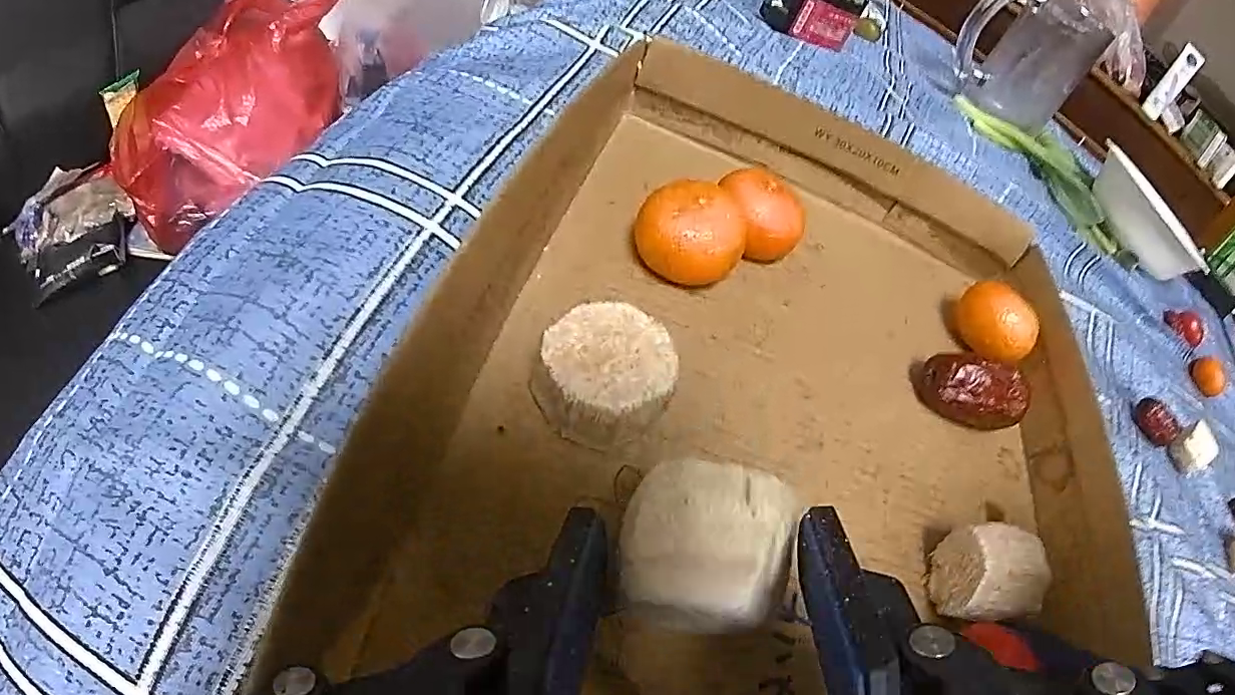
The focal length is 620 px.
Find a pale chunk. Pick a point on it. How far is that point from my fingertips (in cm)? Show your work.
Where the fingertips would meet: pixel (702, 523), depth ≈ 13.1 cm
Pale chunk: pixel (706, 539), depth ≈ 10.6 cm
Forward = object depth − fingertip depth = 10.6 − 13.1 = -2.5 cm
Right of the fingertips ≈ 0.1 cm
Down from the fingertips ≈ -0.4 cm
Total distance = √(forward² + right² + down²) = √((-2.5)² + 0.1² + (-0.4)²) = 2.5 cm
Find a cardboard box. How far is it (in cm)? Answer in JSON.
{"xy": [526, 250], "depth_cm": 16.3}
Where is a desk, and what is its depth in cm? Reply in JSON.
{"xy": [206, 339], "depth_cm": 11.0}
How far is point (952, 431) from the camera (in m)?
0.205
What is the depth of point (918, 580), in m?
0.159
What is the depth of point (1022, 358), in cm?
24.1
